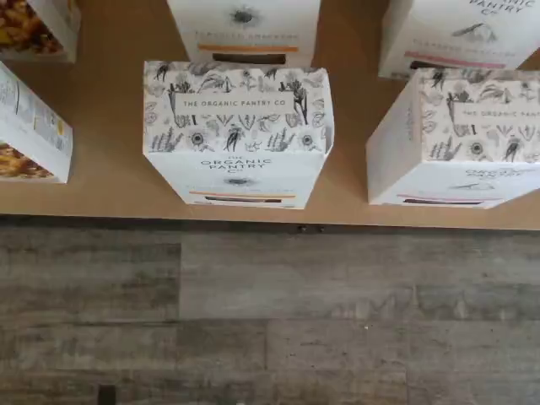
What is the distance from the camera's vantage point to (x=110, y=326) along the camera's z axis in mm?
554

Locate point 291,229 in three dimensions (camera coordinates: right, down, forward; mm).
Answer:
(16, 21, 578)

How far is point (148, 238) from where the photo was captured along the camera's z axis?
573 millimetres

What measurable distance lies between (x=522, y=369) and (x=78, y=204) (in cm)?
49.7

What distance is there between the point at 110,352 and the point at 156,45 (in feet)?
1.078

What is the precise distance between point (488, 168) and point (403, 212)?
16.9 centimetres

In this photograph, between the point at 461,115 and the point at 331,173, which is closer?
the point at 461,115

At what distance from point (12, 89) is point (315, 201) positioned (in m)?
0.282

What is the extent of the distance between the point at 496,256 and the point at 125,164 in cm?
41.6

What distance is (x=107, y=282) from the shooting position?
56.3 cm

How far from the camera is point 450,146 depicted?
1.097ft

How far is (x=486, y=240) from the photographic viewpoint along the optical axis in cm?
57.9

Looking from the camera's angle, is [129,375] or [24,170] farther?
[129,375]

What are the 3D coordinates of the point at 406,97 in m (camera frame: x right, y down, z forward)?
(0.093, -0.082, 0.369)

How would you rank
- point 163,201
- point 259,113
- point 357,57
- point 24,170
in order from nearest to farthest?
point 259,113, point 24,170, point 163,201, point 357,57

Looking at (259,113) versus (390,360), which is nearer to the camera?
(259,113)

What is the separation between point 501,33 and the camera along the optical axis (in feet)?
1.376

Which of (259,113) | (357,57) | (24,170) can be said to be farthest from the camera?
(357,57)

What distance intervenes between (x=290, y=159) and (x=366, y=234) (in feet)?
0.846

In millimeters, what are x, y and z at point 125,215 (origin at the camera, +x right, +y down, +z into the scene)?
(-150, 4, 505)

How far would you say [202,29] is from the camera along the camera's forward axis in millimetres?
441

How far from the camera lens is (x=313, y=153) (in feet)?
1.098

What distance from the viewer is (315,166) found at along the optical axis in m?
0.357
